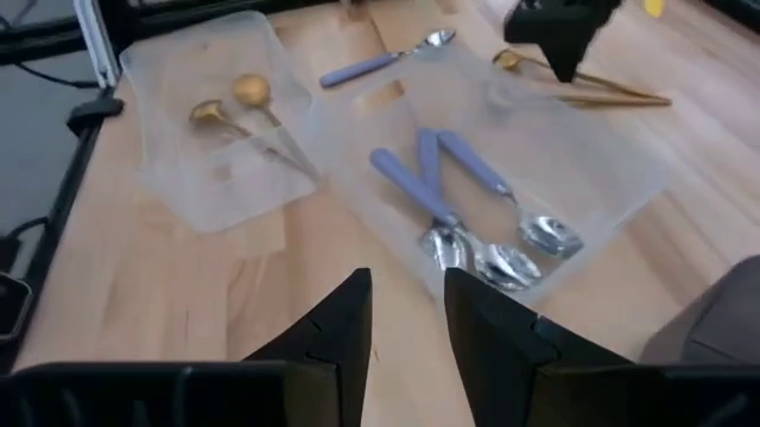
<question>Please give the horizontal and the vertical move that line up the jaws with the gold spoon at (252, 89).
A: left 14.8 cm and down 3.8 cm
B: right 14.8 cm and down 3.8 cm
C: left 14.8 cm and up 3.8 cm
D: right 14.8 cm and up 3.8 cm</question>
<answer>C</answer>
<question>How far forward is the gold spoon at (252, 89), measured from the fingertips along where the gripper points?
A: 20.4 cm
B: 33.6 cm</question>
<answer>B</answer>
